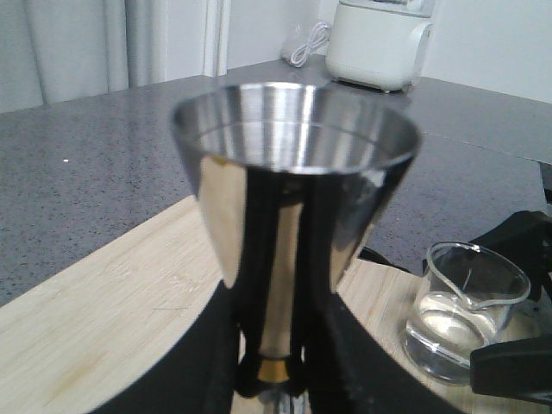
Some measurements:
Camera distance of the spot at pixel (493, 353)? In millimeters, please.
190 mm.
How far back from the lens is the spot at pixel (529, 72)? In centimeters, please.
110 cm.
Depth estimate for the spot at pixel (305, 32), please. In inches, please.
44 in.
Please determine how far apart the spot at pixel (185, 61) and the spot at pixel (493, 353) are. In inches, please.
30 in.
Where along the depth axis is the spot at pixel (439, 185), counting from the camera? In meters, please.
0.52 m.
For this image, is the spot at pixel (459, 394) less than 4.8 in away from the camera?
Nope.
